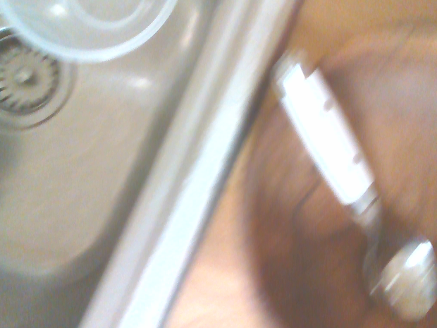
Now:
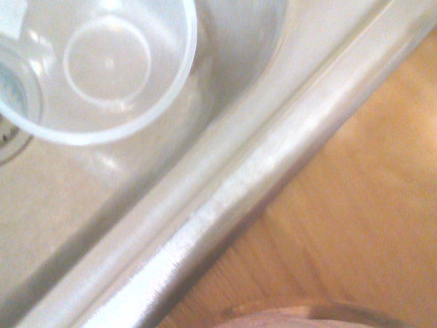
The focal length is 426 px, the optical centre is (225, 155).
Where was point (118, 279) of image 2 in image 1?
[205, 112]
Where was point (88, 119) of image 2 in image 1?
[111, 43]
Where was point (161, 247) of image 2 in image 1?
[226, 79]
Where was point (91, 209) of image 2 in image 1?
[145, 118]
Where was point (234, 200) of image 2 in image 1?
[266, 23]
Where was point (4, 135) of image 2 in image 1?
[50, 88]
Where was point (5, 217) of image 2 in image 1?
[79, 151]
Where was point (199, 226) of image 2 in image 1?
[248, 53]
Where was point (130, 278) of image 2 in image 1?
[213, 108]
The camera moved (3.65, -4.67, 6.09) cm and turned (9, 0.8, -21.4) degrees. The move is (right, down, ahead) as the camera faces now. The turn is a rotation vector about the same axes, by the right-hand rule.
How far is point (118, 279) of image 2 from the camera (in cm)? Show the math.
In image 1: (205, 112)
Lens distortion: small
Corrected for the turn = (205, 112) rotated by (-9, -0.8, 21.4) degrees = (204, 172)
Shift in y = 172 - 279 = -107 px
Pixels from centre = 172 - 155 = 17 px
Depth = (focal length × move down - pixels from centre × move ahead) / shift = (426 × (-4.67) - 17 × 6.09) / (-107) = (-1989.42 - 103.53) / (-107) = -2092.95 / (-107) = 19.6 cm
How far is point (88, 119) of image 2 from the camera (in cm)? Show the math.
In image 1: (111, 43)
Lens distortion: small
Corrected for the turn = (111, 43) rotated by (-9, -0.8, 21.4) degrees = (144, 77)
Shift in x = 144 - 88 = 56 px
Pixels from centre = 144 - 225 = -81 px
Depth = (focal length × move right - pixels from centre × move ahead) / shift = (426 × 3.65 - (-81) × 6.09) / 56 = (1554.9 - (-493.29)) / 56 = 2048.19 / 56 = 36.6 cm
